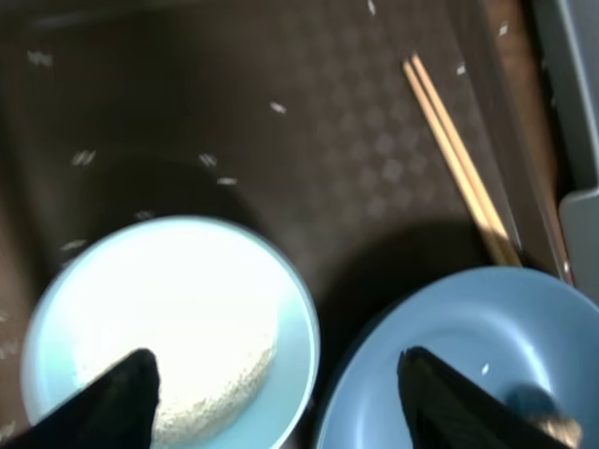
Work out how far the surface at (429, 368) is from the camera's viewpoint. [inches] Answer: roughly 3.1 in
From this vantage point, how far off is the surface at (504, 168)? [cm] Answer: roughly 27.2 cm
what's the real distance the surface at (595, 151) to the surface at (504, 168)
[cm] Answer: roughly 5.0 cm
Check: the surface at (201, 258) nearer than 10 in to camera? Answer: yep
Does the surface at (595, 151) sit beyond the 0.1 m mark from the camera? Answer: yep
